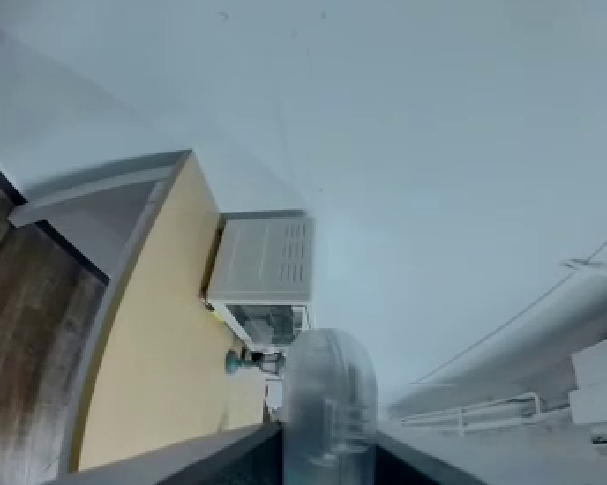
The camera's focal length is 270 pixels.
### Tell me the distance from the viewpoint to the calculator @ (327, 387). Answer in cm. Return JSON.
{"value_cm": 8.8}

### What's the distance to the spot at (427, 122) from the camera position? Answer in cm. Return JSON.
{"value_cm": 52.6}

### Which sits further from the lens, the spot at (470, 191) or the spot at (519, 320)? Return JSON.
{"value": "spot at (519, 320)"}

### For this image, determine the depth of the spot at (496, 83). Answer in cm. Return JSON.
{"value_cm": 43.6}

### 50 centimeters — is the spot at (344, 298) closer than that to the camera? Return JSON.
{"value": false}

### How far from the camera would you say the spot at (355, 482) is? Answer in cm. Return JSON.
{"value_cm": 7.4}

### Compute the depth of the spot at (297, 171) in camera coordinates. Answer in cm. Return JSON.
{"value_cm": 64.3}

